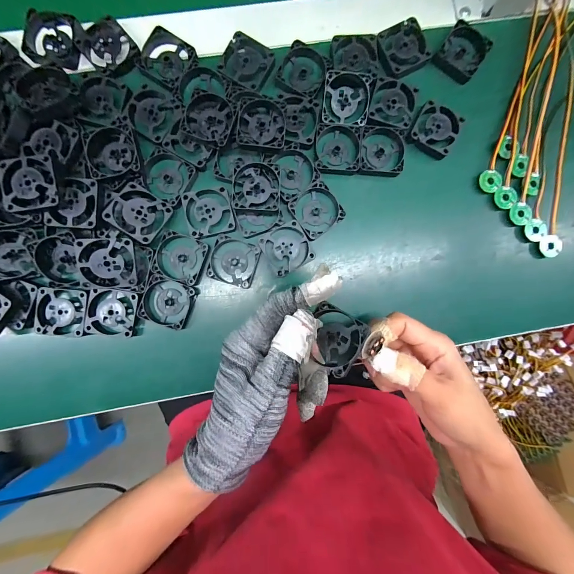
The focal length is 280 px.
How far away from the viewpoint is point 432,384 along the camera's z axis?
193 millimetres

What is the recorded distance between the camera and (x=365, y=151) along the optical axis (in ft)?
0.862

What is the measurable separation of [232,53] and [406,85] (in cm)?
15.6

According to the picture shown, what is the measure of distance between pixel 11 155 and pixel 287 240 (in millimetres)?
225

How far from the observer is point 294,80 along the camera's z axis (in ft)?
0.853

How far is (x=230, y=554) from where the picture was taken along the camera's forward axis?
0.201 metres

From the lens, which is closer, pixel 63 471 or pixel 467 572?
pixel 467 572

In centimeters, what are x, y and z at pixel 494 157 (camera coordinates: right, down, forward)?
(19.2, -12.0, 26.2)

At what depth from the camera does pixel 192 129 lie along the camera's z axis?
0.243 meters

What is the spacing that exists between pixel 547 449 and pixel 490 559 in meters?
0.503

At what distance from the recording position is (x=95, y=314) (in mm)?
242

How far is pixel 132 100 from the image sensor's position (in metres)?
0.242

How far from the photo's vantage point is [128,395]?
251 mm

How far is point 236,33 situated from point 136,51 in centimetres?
8.8

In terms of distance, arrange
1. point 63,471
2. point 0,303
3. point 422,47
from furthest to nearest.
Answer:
point 63,471
point 422,47
point 0,303

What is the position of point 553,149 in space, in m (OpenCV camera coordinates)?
(0.248, -0.128, 0.263)

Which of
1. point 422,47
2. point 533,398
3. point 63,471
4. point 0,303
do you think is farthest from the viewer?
point 63,471

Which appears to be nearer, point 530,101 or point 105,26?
point 105,26

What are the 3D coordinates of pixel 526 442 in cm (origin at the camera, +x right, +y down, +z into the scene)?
(50.6, 32.9, 59.8)

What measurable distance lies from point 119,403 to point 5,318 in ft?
0.372

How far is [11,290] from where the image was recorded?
0.235m

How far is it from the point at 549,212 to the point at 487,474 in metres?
0.236

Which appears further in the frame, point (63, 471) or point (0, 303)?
point (63, 471)
